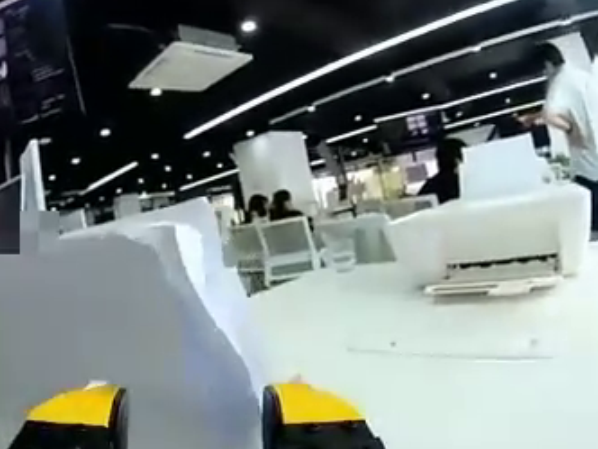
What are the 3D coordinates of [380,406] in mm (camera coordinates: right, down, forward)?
(90, 176, 341)

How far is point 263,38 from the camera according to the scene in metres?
3.638

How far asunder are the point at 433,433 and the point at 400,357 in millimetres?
176

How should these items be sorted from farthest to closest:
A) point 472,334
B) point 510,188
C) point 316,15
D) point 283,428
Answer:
point 316,15 → point 510,188 → point 472,334 → point 283,428

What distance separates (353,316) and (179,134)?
4876 millimetres

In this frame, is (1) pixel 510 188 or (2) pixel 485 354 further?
(1) pixel 510 188

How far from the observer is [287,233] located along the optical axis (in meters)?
3.130

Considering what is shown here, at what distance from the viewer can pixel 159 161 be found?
5029 mm

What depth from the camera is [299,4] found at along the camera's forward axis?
3154 mm

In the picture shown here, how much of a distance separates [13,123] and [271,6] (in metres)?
3.029

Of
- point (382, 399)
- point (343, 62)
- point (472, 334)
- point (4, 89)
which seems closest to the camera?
point (382, 399)

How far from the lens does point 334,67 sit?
4.381 metres

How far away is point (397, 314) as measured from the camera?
62.6 cm

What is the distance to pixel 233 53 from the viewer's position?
3.240 m

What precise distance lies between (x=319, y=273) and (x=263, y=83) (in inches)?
162.08

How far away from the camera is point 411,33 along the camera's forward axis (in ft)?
12.423

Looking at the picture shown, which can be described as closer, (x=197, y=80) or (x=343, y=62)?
(x=197, y=80)

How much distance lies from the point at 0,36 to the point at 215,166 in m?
4.774

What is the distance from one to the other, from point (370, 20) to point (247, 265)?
2939mm

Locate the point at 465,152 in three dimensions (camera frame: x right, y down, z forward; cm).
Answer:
(45.9, -18.3, 94.4)

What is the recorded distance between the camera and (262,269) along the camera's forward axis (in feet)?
12.084

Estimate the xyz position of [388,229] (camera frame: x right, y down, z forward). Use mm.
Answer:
(182, 11, 757)

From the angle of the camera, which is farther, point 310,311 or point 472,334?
point 310,311
